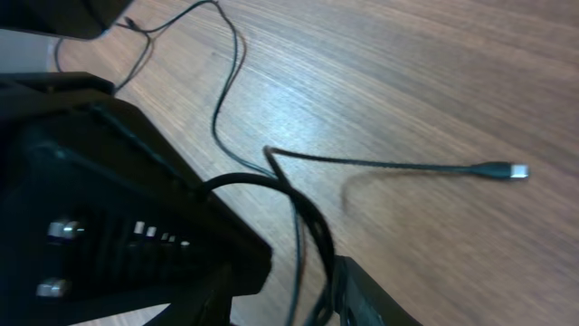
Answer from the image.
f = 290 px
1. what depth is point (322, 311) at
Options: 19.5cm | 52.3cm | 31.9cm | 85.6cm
19.5cm
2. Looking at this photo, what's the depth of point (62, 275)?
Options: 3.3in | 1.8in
3.3in
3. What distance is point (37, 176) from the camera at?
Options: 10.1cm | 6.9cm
6.9cm
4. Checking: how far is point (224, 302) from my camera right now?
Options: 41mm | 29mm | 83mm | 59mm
83mm
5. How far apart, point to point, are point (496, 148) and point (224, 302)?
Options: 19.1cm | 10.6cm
19.1cm
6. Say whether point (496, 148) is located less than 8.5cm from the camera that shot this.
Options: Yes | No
No
